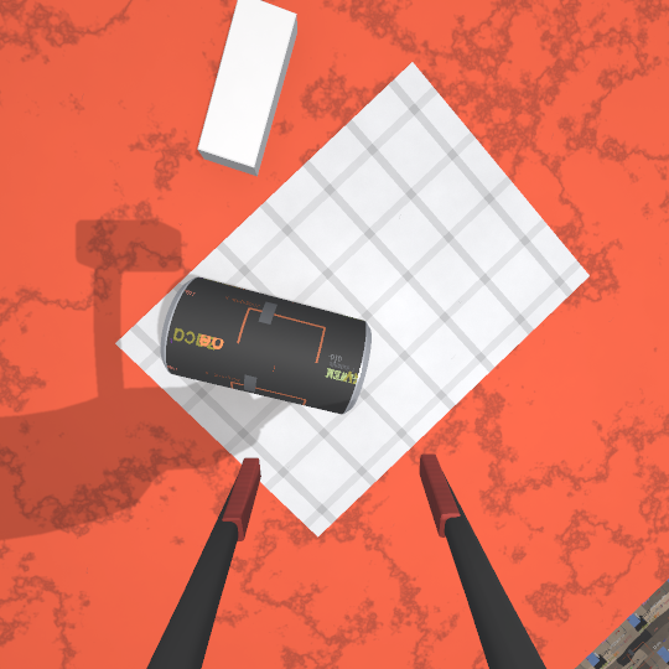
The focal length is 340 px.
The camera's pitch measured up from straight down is 6°.
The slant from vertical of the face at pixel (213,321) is 72°.
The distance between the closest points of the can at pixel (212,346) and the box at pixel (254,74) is 8.6 cm.
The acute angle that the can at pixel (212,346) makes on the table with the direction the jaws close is 16°.
